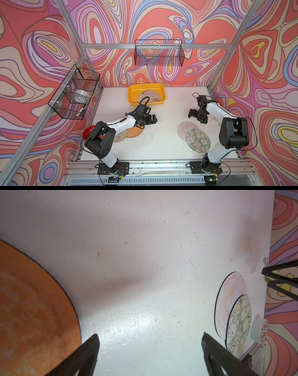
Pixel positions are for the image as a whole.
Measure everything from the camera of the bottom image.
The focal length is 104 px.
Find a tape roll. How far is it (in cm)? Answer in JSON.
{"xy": [259, 330], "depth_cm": 37.8}
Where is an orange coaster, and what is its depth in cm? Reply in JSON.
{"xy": [32, 310], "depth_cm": 9.1}
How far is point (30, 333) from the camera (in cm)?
9.1
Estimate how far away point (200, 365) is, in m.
0.24
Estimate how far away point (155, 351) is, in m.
0.17
